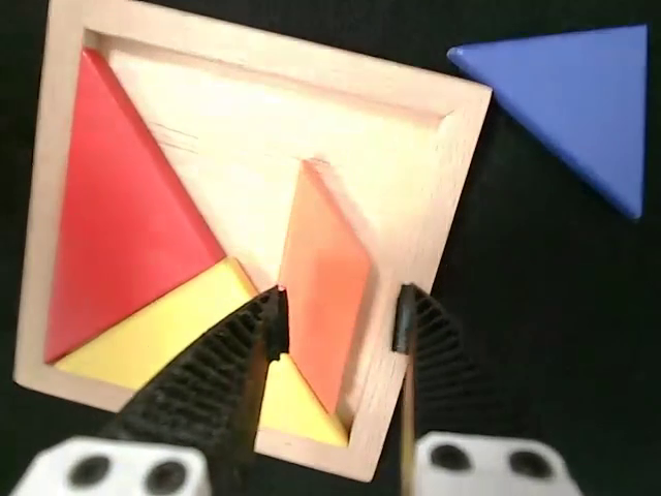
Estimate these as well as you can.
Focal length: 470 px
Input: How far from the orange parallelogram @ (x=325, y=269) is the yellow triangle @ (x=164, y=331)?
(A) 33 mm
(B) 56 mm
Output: B
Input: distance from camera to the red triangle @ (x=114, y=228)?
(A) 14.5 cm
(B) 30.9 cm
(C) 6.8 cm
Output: A
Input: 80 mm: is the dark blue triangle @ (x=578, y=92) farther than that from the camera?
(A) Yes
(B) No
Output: A
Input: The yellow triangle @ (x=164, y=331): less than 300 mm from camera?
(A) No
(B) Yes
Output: B
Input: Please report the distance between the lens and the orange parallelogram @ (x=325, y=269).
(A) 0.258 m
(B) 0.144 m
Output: B
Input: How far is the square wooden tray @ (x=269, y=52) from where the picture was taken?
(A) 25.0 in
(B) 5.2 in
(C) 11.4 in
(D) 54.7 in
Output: B
